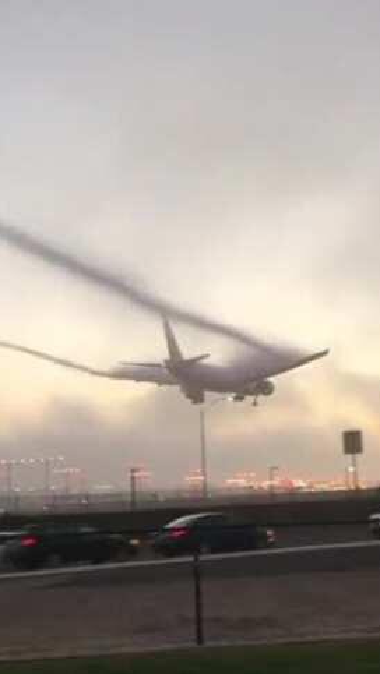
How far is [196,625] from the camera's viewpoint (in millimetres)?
15788

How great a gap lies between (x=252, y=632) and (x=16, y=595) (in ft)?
19.7

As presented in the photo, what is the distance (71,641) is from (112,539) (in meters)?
21.3

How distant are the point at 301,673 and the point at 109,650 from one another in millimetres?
4465

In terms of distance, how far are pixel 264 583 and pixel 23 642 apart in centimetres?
657

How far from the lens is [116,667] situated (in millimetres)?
11665

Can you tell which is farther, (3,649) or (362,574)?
(362,574)

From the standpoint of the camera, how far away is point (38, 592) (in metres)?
20.8

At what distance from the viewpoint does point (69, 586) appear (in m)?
21.8

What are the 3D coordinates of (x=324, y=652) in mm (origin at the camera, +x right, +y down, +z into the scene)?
(1286, 3014, 12150)

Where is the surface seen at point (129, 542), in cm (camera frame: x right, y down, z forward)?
(-186, 628, 3906)

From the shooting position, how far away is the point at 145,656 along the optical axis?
12914 millimetres

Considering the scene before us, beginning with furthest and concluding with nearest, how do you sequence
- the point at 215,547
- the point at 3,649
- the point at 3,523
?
the point at 3,523, the point at 215,547, the point at 3,649

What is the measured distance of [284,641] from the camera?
14400 millimetres

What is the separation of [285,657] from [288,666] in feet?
1.83

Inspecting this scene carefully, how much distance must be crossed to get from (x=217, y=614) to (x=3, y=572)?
15.1m

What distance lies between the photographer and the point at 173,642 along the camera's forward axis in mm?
15934

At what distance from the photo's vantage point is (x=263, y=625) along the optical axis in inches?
682

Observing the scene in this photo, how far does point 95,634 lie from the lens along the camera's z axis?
17352 mm

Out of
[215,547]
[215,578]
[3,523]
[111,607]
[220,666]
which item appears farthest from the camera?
[3,523]

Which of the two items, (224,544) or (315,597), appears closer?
(315,597)

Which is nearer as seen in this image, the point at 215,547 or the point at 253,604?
the point at 253,604

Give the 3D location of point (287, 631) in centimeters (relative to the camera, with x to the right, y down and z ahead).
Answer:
(125, 381, 1647)
